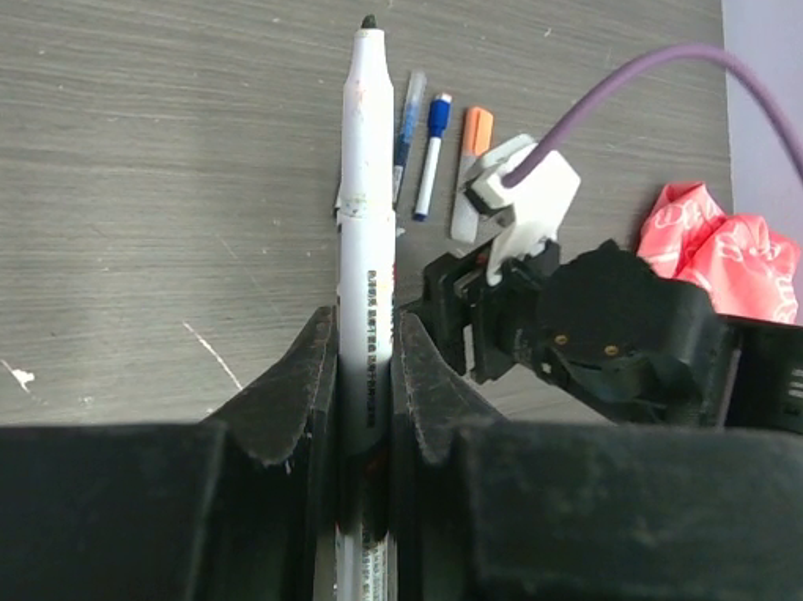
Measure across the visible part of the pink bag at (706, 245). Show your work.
True size ≈ 16.9 cm
Opposite edges: (651, 213), (794, 296)
Size in the image = √((794 - 651)² + (296 - 213)²) = 165 px
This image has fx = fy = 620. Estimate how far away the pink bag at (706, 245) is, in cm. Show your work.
Depth = focal length · true size / size in the image = 620 · 16.9 / 165 = 63.5 cm
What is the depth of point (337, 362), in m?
0.113
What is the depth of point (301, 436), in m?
0.075
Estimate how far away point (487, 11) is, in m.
0.562
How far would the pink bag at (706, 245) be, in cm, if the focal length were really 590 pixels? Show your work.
Depth = focal length · true size / size in the image = 590 · 16.9 / 165 = 60.4 cm
